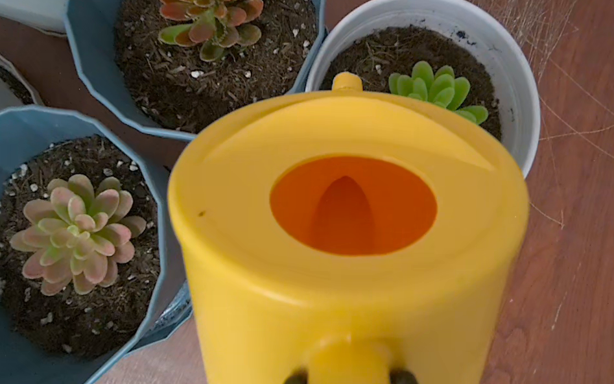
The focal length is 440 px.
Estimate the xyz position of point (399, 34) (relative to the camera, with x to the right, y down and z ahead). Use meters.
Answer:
(0.058, -0.091, 0.260)

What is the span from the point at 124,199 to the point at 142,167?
0.05 meters

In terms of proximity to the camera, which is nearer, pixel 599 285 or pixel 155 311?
pixel 155 311

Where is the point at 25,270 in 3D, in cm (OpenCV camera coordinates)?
(-15.0, 3.8, 25.7)

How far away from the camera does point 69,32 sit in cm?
23.0

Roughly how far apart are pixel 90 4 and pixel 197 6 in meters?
0.06

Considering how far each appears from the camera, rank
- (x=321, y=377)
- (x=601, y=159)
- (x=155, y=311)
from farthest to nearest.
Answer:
(x=601, y=159) → (x=155, y=311) → (x=321, y=377)

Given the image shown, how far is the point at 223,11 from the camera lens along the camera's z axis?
23.8 cm

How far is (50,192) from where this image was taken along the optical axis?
10.40 inches

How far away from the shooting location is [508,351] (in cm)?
34.6

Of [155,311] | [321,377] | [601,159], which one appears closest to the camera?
[321,377]

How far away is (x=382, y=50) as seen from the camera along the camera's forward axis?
0.850ft

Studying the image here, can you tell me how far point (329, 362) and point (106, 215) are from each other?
0.22 meters

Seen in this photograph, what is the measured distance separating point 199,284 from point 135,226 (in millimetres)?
202

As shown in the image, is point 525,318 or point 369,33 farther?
point 525,318

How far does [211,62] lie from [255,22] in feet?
0.11

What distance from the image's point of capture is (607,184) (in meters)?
0.34

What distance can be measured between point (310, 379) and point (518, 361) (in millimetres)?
337

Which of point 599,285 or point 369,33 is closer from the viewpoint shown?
point 369,33

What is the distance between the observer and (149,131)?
22.6 centimetres

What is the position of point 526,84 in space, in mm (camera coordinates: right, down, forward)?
(121, -55, 224)

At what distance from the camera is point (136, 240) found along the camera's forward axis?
10.88 inches

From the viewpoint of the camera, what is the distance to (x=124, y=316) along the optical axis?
273mm
